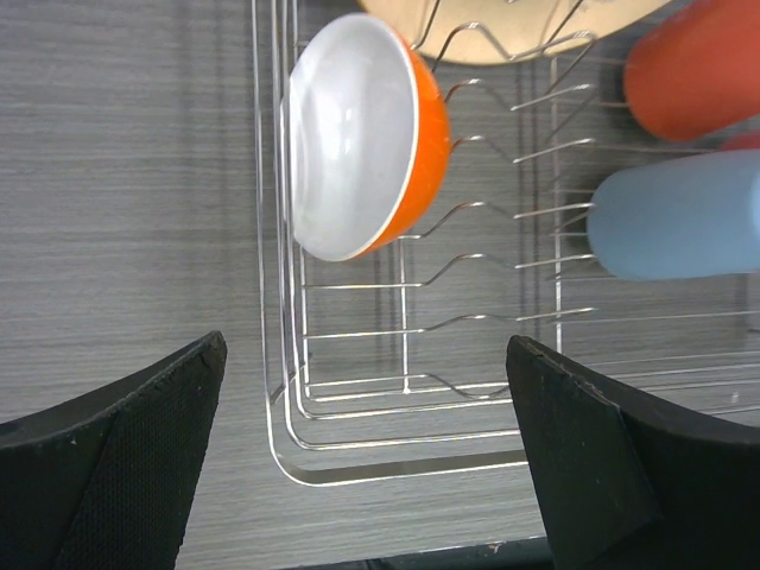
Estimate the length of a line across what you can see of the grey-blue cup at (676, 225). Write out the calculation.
True size: about 6.7 cm
Edges: (670, 161), (681, 277)
Apparent size = sqrt((681 - 670)^2 + (277 - 161)^2) = 117 px
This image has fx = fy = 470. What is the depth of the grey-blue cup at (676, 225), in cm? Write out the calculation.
Depth = focal length * true size / apparent size = 470 * 6.7 / 117 = 26.9 cm
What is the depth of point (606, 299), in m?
0.350
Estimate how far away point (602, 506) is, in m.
0.091
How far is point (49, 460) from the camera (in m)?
0.067
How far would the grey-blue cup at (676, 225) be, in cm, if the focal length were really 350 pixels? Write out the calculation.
Depth = focal length * true size / apparent size = 350 * 6.7 / 117 = 20.0 cm
